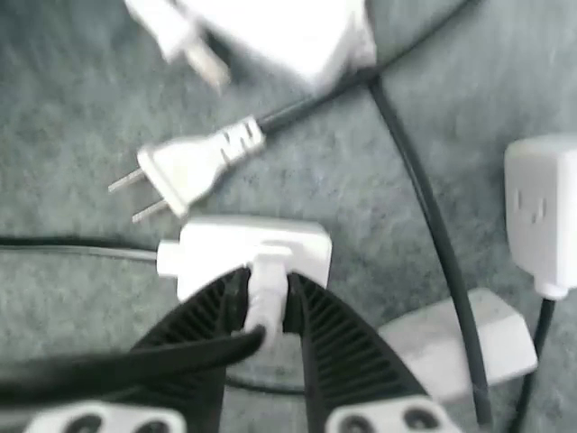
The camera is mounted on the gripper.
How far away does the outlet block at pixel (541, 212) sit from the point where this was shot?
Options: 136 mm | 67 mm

136 mm

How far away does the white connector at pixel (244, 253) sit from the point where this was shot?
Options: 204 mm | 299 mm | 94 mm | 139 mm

139 mm

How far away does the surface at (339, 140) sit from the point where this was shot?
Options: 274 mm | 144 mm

144 mm

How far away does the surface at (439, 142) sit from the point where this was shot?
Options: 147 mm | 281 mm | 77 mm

147 mm

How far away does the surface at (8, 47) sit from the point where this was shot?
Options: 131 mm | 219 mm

131 mm

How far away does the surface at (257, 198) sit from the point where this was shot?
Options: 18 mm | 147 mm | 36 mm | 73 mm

147 mm

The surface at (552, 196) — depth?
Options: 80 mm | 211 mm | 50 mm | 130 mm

130 mm

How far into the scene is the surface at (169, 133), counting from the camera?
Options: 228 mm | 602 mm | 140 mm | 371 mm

140 mm

